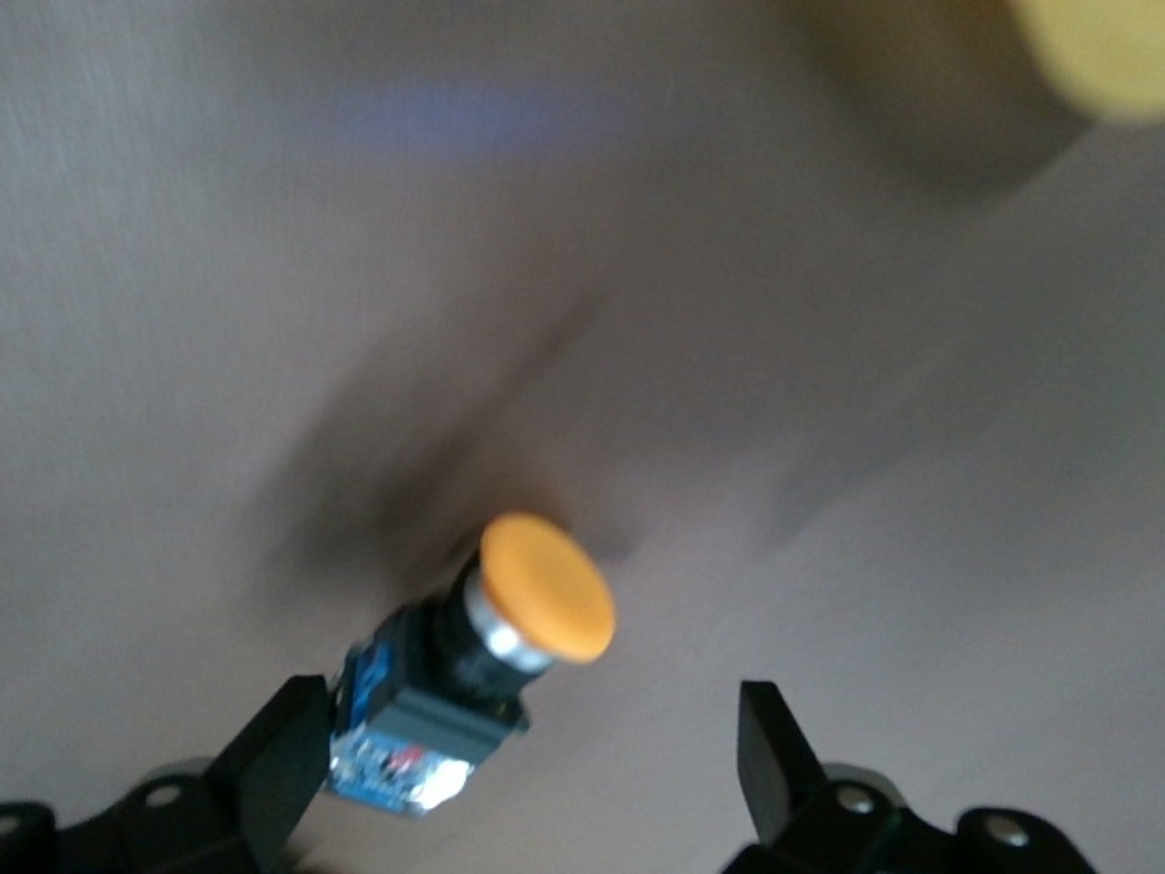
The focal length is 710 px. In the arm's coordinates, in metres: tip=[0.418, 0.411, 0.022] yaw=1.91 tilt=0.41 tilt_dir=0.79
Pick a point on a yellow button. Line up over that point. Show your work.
Yellow button: pixel (543, 583)
Going straight down, the gripper lands at: (539, 689)
Offset right in the picture ≈ 0.002 m
Offset up in the picture ≈ 0.029 m
Picture right, in the arm's axes = (cos(yaw), sin(yaw)) = (cos(1.91), sin(1.91)) = (-0.333, 0.943)
Picture up, in the arm's axes = (-sin(yaw), cos(yaw)) = (-0.943, -0.333)
Move = offset right × picture right + offset up × picture up = 0.002 × (-0.333, 0.943) + 0.029 × (-0.943, -0.333) = (-0.028, -0.008) m
Goal = tip + move = (0.418, 0.411) + (-0.028, -0.008) = (0.390, 0.403) m
Distance to move = √((-0.028)² + (-0.008)²) = 0.029 m
Lined up before moving (within 0.02 m)? 0.029 ≥ 0.02, so no
